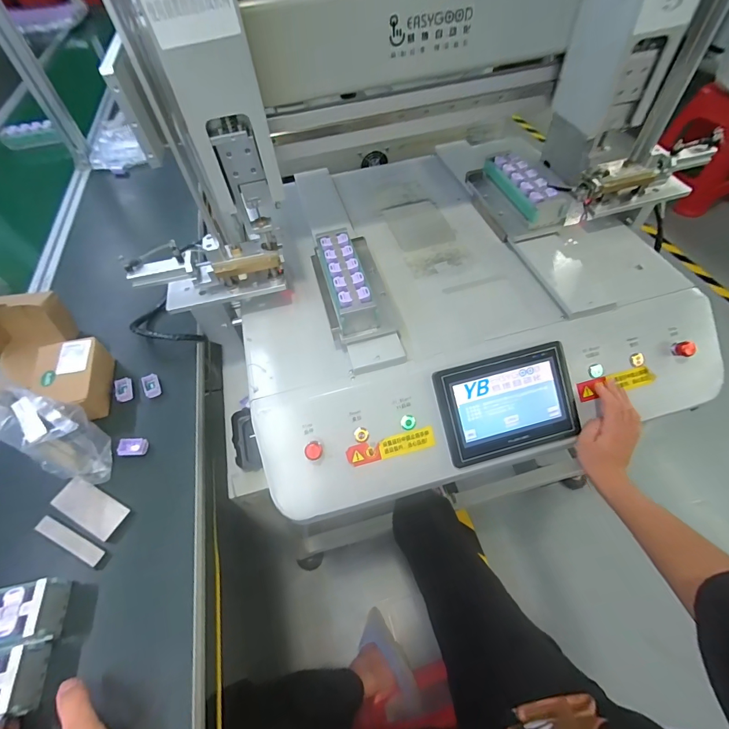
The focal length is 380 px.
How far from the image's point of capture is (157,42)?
366 millimetres

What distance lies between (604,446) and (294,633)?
3.179ft

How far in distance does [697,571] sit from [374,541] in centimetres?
81.5

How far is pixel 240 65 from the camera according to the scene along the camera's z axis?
0.398 metres

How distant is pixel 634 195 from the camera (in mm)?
669

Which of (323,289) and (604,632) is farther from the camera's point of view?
(604,632)

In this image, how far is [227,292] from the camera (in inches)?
23.69

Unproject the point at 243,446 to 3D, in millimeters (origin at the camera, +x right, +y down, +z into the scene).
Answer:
(-207, 140, 654)

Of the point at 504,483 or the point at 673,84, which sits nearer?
the point at 673,84

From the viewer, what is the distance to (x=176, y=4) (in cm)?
35.1

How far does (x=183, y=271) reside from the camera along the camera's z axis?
1.893ft

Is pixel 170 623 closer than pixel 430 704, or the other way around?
pixel 170 623

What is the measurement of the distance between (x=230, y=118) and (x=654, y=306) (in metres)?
0.664

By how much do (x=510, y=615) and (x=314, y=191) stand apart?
2.775ft

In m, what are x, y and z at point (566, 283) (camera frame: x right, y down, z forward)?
(0.317, -0.128, 0.602)

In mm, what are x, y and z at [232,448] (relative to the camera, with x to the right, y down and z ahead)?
(-223, 142, 649)

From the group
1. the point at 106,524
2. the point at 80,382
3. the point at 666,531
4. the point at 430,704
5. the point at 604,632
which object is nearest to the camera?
the point at 666,531

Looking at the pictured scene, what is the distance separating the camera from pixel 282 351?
1.973ft

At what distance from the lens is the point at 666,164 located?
2.091 ft

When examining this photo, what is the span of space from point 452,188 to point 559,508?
958mm

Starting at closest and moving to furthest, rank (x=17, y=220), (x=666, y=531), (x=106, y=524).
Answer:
(x=666, y=531)
(x=106, y=524)
(x=17, y=220)

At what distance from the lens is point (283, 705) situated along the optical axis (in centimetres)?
53.6

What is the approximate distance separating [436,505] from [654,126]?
68.5cm
